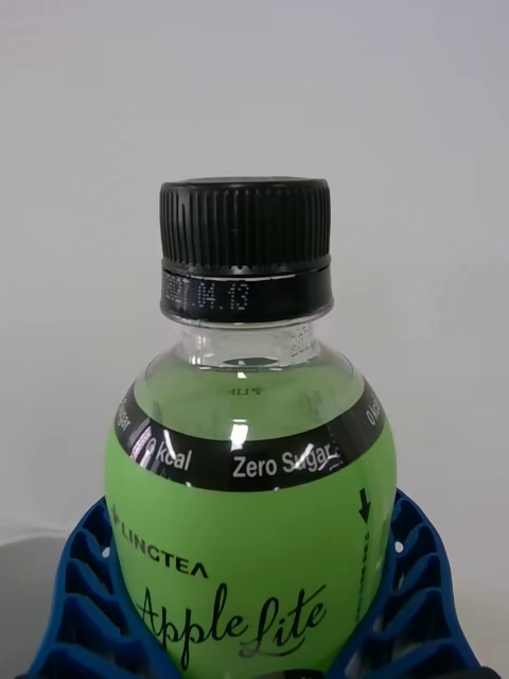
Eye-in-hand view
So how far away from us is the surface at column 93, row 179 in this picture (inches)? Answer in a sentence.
In this image, the depth of the surface at column 93, row 179 is roughly 10.7 inches.
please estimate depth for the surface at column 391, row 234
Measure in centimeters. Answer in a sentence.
The surface at column 391, row 234 appears at a camera distance of 25.8 centimeters.
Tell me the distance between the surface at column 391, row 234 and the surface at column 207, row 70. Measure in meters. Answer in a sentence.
The real-world distance between the surface at column 391, row 234 and the surface at column 207, row 70 is approximately 0.153 meters.
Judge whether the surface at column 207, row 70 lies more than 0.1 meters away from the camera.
yes
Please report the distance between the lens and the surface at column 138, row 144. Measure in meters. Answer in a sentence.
From the lens, the surface at column 138, row 144 is about 0.266 meters away.
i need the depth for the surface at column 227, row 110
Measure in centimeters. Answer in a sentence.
Along the camera's viewing axis, the surface at column 227, row 110 is 25.9 centimeters out.
